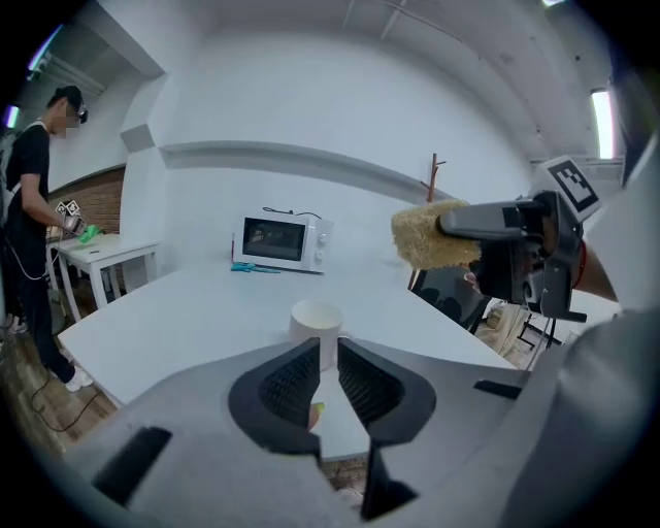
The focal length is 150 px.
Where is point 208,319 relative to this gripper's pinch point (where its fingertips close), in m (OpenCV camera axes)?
(-0.266, 0.068, 0.161)

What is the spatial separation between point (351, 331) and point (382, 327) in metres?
0.090

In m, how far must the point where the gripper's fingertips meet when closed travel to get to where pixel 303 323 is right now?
0.102

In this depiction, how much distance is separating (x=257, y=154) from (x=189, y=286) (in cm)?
103.7

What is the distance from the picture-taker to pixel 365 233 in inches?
46.26

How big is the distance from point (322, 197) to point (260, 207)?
451mm

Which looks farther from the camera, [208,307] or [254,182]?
[254,182]

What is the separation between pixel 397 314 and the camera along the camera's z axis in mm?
445

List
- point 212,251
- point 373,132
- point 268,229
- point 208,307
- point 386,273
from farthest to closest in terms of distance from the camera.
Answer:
point 386,273 > point 212,251 > point 373,132 > point 268,229 > point 208,307

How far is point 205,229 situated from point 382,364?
4.485 feet

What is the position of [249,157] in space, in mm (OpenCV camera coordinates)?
(-593, -770, 931)

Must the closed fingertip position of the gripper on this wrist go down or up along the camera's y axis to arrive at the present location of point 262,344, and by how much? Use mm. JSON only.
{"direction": "down", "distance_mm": 96}

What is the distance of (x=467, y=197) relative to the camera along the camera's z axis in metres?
1.119

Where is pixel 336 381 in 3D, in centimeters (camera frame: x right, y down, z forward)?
(1.0, 18.1, 20.3)

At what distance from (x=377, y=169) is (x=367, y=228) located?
0.449 meters

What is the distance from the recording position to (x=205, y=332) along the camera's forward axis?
233mm

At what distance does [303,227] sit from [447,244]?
572mm

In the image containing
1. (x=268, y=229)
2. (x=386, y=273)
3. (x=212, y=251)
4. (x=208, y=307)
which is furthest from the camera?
(x=386, y=273)

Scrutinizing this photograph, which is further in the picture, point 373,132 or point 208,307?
point 373,132

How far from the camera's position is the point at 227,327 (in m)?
0.267

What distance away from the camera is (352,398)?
0.081 m

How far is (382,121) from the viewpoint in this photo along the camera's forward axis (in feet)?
2.868

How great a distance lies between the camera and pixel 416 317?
1.429ft

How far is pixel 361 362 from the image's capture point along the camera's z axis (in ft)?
0.258

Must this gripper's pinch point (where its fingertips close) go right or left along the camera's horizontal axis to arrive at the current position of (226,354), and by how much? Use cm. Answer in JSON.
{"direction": "left", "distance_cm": 17.8}

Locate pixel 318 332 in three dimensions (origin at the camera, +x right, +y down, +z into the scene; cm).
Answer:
(-1.6, 9.2, 19.3)

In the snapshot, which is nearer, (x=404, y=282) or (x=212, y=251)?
(x=212, y=251)
